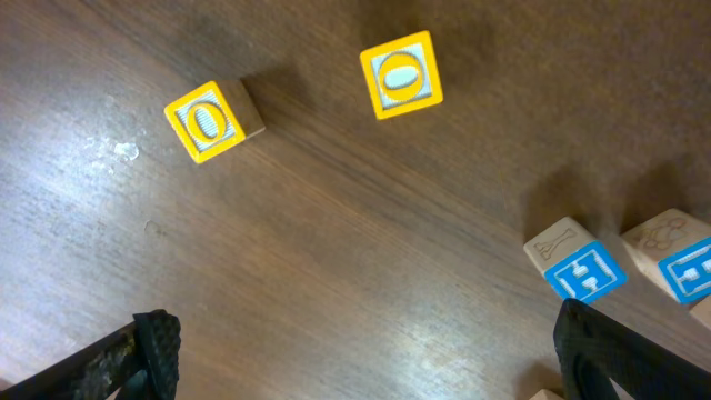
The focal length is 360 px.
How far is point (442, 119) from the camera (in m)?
0.189
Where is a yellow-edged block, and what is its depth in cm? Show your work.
Location: (213, 126)
Edge pixels: (179, 137), (249, 98)
Apparent span = √((249 - 179)² + (137 - 98)²) = 80 px
Actual span ≈ 4.0 cm
Distance from the camera = focal length · actual span / apparent span = 360 · 4.0 / 80 = 18.0 cm
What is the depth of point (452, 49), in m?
0.177
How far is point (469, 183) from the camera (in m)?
0.200
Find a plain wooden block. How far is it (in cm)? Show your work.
Location: (672, 231)
Edge pixels: (645, 276), (679, 210)
Apparent span = √((679 - 645)² + (276 - 210)²) = 74 px
Actual span ≈ 3.8 cm
Distance from the camera = focal length · actual span / apparent span = 360 · 3.8 / 74 = 18.5 cm
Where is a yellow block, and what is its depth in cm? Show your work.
Location: (403, 56)
Edge pixels: (393, 42), (412, 110)
Apparent span = √((412 - 393)² + (110 - 42)²) = 71 px
Actual span ≈ 3.0 cm
Distance from the camera = focal length · actual span / apparent span = 360 · 3.0 / 71 = 15.2 cm
